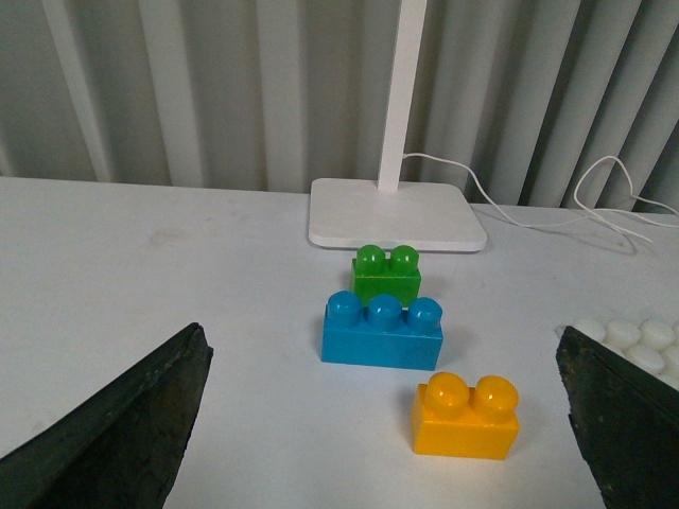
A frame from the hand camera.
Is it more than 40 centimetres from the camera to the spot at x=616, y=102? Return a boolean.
true
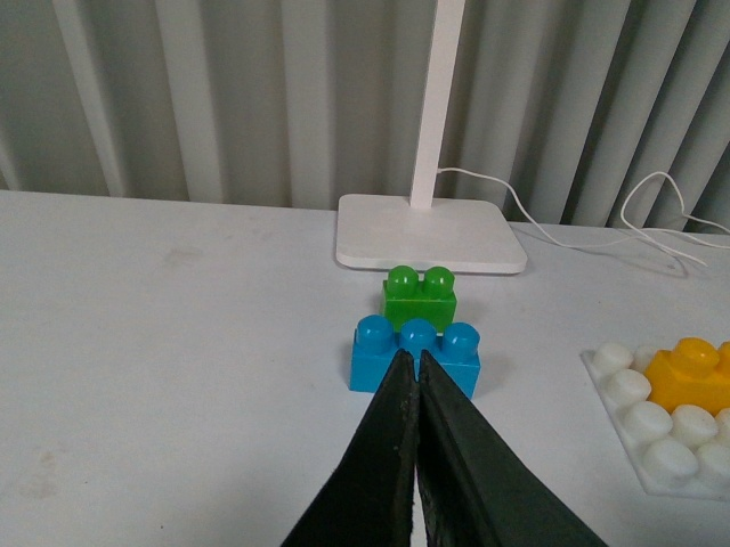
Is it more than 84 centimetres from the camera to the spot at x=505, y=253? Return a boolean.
false
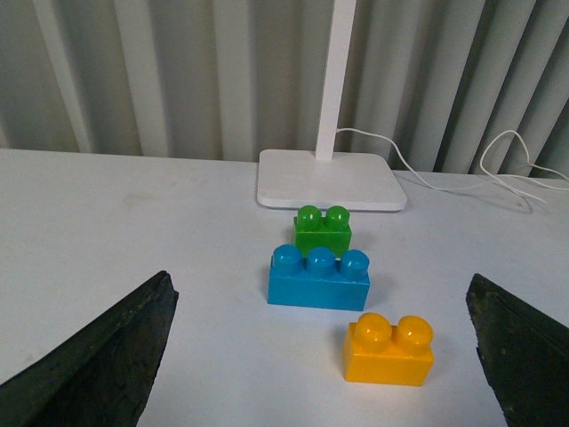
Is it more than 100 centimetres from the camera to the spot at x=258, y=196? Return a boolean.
false
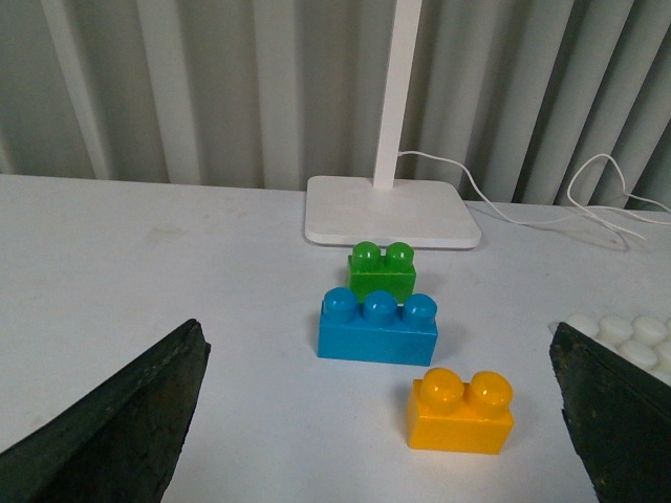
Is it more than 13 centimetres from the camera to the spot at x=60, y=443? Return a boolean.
false
